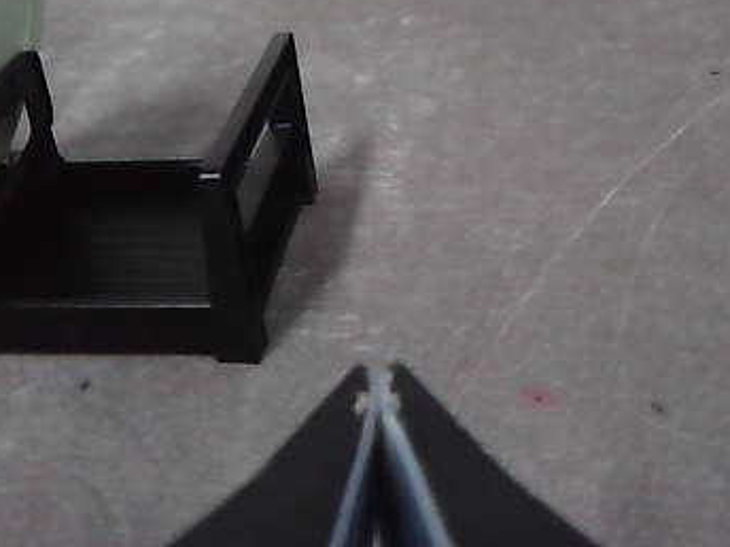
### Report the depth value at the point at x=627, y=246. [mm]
380

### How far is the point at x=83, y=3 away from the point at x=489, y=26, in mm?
300

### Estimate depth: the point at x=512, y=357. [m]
0.338

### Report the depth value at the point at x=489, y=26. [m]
0.576

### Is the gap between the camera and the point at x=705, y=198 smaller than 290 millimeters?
nope

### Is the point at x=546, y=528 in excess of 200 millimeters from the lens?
nope

